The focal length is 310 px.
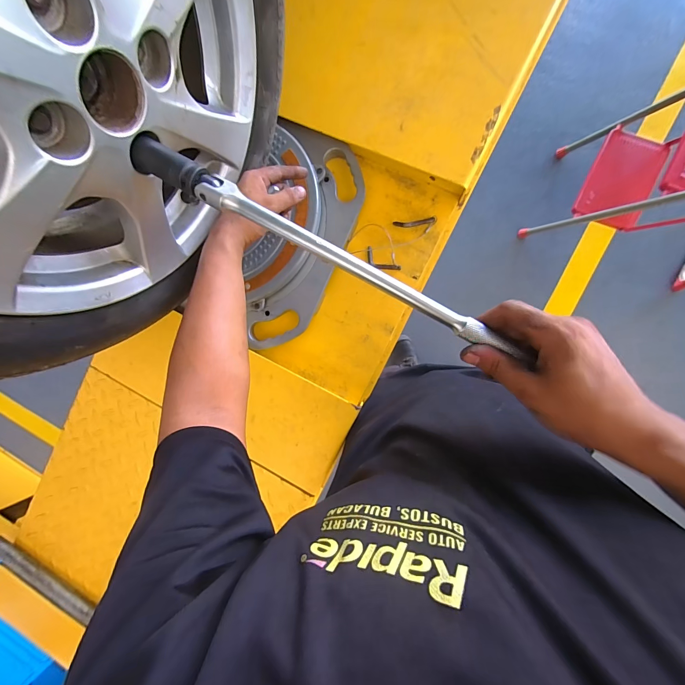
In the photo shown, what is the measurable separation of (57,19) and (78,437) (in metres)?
0.623

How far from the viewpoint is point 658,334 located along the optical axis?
3.805 feet

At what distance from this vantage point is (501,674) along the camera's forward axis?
13.3 centimetres

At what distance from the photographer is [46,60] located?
0.195m

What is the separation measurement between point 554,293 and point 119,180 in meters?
1.454

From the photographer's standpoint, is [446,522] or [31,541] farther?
[31,541]

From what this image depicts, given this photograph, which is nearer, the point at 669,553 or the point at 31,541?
the point at 669,553

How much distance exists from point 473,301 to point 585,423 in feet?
3.863

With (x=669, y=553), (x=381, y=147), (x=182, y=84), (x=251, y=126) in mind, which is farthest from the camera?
(x=381, y=147)

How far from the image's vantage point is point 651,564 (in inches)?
6.83

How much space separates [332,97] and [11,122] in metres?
0.448

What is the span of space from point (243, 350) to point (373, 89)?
46.7cm

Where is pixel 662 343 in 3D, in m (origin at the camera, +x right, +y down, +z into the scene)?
(1.191, 0.004, 1.156)

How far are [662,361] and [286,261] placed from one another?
4.781 ft

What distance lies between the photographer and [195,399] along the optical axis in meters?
0.319

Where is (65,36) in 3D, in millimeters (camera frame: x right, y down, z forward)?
(-187, -206, 209)

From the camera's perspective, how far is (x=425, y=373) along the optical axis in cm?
53.2

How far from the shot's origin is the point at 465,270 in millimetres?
1279

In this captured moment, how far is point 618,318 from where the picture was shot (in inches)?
47.17

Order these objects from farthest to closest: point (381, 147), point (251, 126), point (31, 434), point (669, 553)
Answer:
1. point (31, 434)
2. point (381, 147)
3. point (251, 126)
4. point (669, 553)

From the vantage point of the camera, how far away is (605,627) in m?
0.151

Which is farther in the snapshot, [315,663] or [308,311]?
[308,311]

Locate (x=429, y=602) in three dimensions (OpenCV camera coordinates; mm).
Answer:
(44, 132, 158)
